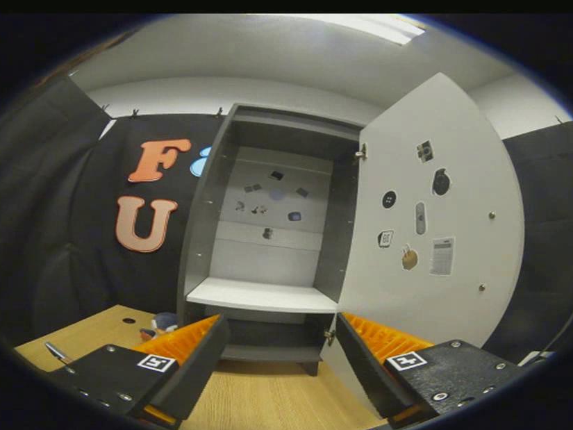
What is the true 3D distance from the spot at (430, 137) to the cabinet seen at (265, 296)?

Roughly 0.584 metres.

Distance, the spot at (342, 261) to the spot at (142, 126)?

About 1.240 metres.

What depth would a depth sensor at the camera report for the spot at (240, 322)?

Roughly 0.748 metres.

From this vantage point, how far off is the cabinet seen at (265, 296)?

0.585 metres or so.

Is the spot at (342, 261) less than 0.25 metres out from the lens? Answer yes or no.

no

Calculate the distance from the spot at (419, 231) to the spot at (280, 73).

It's about 2.231 metres.

